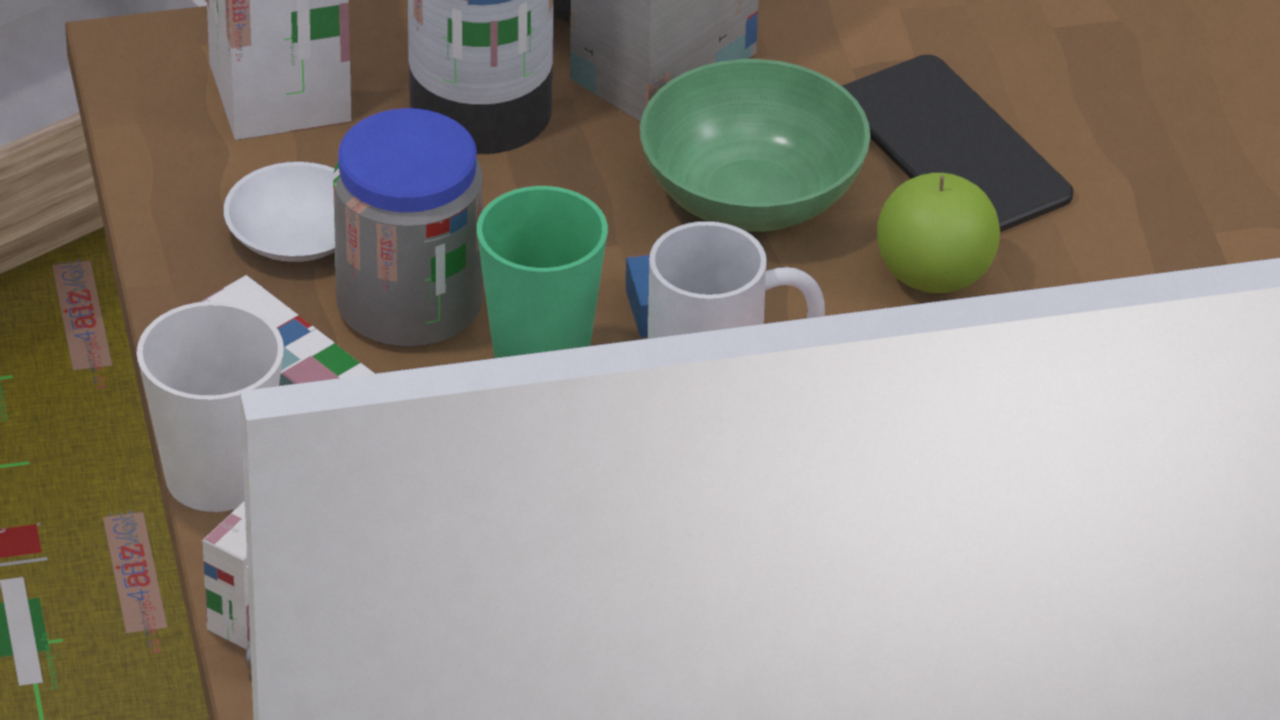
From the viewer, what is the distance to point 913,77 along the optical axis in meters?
3.505

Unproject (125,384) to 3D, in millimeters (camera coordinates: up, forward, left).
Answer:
(-20, 4629, 421)

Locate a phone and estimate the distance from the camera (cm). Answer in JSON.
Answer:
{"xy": [957, 138], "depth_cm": 346.2}

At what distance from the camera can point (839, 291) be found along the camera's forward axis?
11.047 feet

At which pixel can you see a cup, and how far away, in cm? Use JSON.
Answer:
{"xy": [541, 269], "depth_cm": 320.8}

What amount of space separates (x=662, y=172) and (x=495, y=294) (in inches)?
7.03

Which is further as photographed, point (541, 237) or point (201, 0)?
point (201, 0)

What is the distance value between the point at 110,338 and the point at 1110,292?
2109mm

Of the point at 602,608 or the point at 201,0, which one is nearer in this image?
the point at 602,608

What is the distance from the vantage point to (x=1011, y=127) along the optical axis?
347.1cm

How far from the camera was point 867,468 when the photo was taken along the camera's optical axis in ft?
8.846

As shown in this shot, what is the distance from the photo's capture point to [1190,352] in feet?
8.824

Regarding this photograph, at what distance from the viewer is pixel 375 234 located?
326.3 cm

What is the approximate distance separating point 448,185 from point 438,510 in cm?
61.9

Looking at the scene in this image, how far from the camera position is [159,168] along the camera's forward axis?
344.1 cm

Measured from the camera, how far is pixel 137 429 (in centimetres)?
459.0

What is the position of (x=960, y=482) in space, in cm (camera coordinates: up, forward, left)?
(-5.9, 271.6, -15.4)

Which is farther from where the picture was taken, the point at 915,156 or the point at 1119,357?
the point at 915,156

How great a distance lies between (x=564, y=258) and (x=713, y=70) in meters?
0.218
